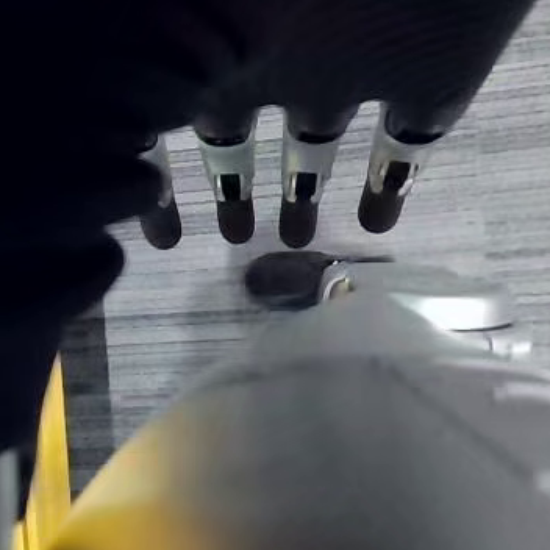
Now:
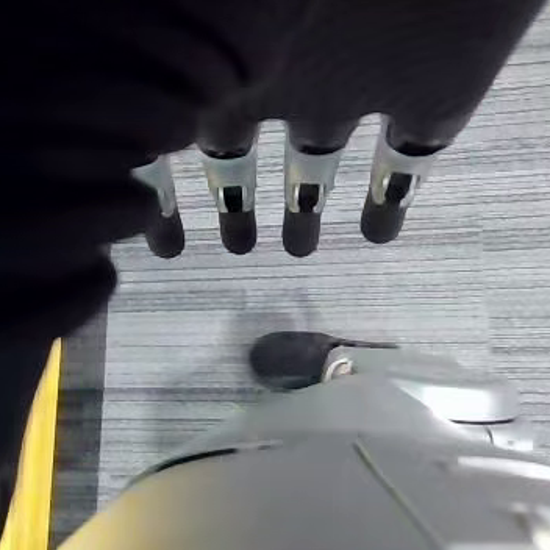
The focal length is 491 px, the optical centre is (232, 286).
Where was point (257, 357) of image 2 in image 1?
[251, 278]
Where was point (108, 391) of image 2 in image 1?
[110, 319]
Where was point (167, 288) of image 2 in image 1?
hidden
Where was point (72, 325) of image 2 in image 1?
on the gripper
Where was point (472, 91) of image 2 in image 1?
on the gripper
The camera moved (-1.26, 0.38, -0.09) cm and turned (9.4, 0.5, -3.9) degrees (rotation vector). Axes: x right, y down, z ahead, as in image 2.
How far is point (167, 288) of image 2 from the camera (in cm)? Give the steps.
Match in image 1: hidden, so can't triangulate
Estimated depth ≈ 59.9 cm
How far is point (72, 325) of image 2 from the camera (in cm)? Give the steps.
Match in image 1: it moves with the camera, so can't triangulate
Estimated depth ≈ 7.4 cm
